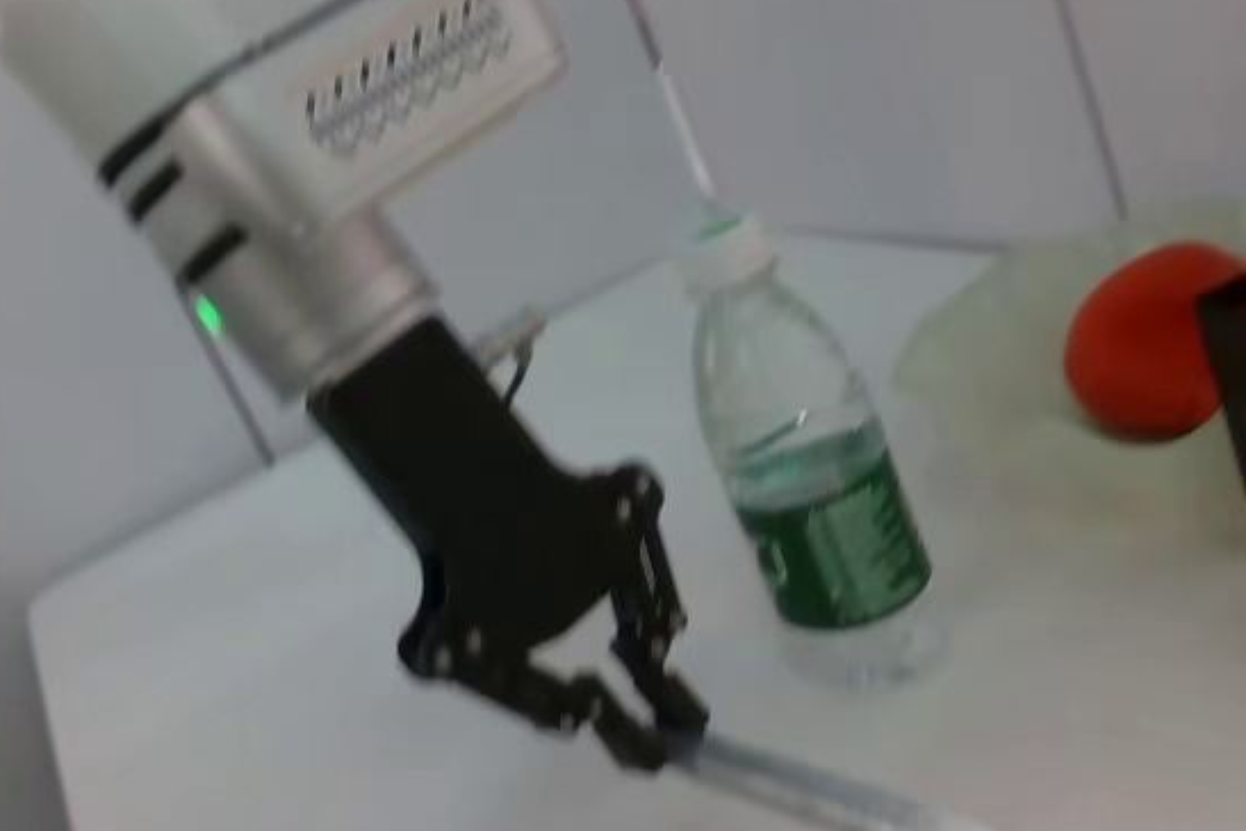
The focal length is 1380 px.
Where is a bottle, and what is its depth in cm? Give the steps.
Position in the image: (787, 415)
Opposite edges: (717, 227), (886, 684)
Size in pixels = √((886 - 717)² + (684 - 227)²) = 487 px
True size ≈ 17.7 cm
Distance = focal length · true size / size in pixels = 1380 · 17.7 / 487 = 50.2 cm
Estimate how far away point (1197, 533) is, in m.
0.51
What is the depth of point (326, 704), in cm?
63.7
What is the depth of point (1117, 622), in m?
0.48
